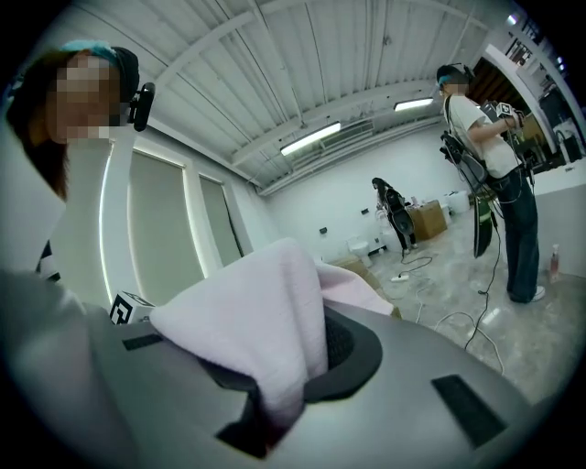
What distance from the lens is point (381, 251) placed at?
2865 millimetres

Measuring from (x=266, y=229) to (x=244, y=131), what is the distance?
77.82 inches

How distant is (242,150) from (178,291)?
7.638 feet

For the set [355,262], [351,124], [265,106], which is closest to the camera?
[355,262]

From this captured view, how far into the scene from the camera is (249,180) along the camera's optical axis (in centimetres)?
299.0

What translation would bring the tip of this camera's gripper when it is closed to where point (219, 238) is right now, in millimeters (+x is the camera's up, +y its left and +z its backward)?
(-57, 1117, -1809)

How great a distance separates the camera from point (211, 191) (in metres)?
2.096

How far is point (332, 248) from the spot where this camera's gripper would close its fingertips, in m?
3.315

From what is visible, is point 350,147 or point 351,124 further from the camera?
point 350,147

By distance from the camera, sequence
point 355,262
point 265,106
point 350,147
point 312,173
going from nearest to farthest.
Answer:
point 355,262 → point 265,106 → point 350,147 → point 312,173

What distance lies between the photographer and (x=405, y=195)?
2772 millimetres

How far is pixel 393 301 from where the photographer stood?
3.765 feet

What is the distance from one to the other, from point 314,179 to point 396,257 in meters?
2.563

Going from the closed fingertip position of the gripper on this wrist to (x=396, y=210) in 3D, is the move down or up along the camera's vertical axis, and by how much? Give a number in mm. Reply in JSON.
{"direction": "up", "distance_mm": 396}

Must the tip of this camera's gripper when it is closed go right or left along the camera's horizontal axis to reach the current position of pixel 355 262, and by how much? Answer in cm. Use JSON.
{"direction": "right", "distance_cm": 49.8}

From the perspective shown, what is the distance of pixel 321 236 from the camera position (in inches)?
131.87

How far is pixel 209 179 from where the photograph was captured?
2120 mm

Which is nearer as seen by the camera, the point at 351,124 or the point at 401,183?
the point at 351,124

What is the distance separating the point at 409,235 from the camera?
2135mm

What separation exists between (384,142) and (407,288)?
349.6 centimetres

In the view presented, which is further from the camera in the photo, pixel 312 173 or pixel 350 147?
pixel 312 173

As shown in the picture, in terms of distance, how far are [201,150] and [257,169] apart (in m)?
1.429

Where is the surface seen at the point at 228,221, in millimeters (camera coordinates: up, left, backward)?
(176, 1158, -2282)

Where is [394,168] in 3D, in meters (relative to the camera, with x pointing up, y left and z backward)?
(1.565, -2.459, -2.831)

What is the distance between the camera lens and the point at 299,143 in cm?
216.1

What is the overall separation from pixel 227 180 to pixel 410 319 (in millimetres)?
3225

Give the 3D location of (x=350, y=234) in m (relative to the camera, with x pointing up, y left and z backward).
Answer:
(-0.066, -1.326, -3.187)
